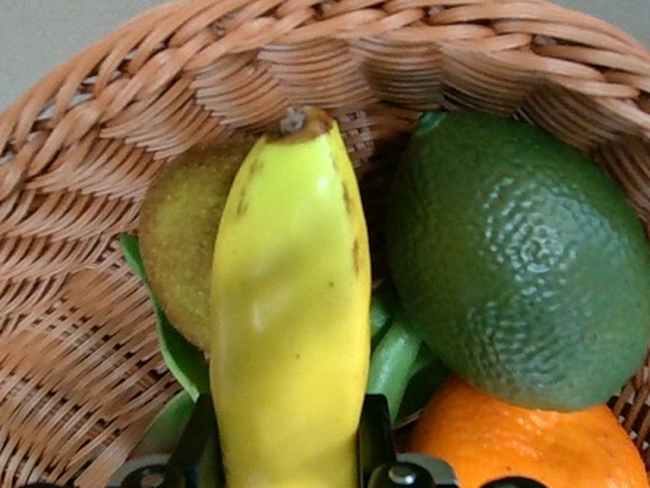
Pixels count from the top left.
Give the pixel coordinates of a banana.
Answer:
291,343
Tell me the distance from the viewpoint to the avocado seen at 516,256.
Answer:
13.7 cm.
